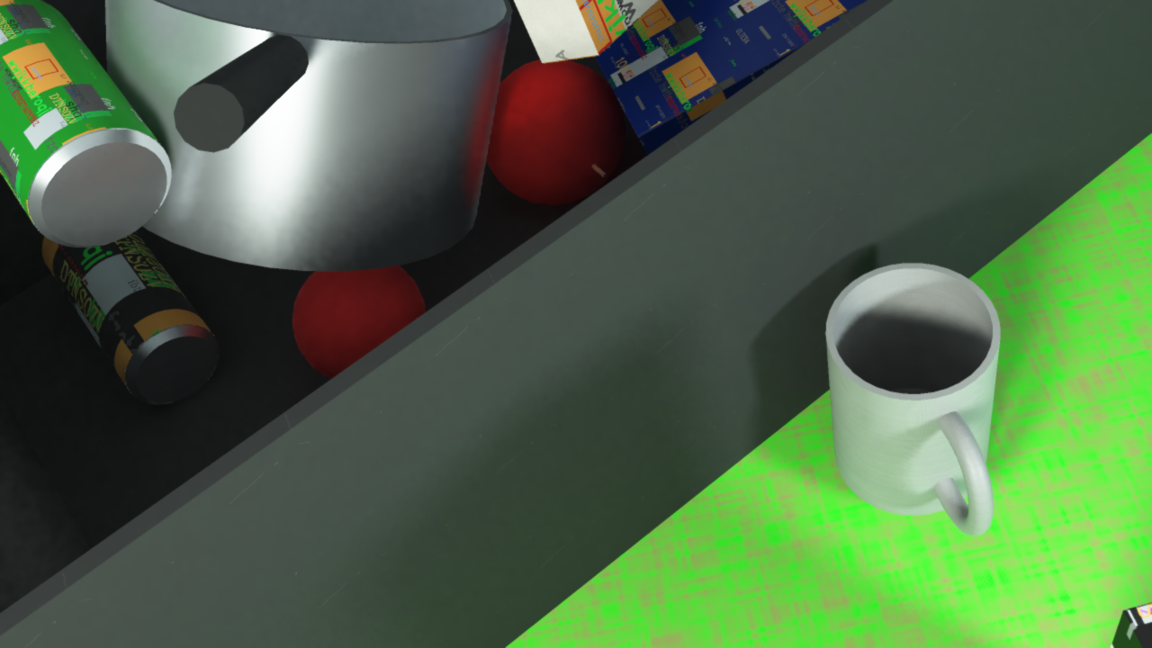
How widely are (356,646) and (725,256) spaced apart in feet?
0.710

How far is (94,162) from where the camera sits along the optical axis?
57.0cm

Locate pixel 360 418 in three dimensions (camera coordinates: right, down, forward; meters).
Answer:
(-0.073, 0.032, 0.441)

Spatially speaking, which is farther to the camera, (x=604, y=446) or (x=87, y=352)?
(x=87, y=352)

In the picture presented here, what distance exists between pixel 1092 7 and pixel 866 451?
224 millimetres

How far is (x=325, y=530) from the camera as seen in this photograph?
1.527 ft

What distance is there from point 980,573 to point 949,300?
123 mm

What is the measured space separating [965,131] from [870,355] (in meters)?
0.111

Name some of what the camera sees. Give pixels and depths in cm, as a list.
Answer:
- can (137, 317): 69.3 cm
- pot (331, 140): 59.2 cm

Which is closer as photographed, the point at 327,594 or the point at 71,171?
the point at 327,594

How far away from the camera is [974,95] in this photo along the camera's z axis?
1.852 ft

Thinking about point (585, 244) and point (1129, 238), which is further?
point (1129, 238)

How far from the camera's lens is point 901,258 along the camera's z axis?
61.3cm

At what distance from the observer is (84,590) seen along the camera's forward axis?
408 mm

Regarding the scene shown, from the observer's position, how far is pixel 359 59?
0.576 metres

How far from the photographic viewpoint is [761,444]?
0.638 meters

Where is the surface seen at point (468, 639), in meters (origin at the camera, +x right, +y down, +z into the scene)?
(-0.048, 0.140, 0.575)

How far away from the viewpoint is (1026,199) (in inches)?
25.90
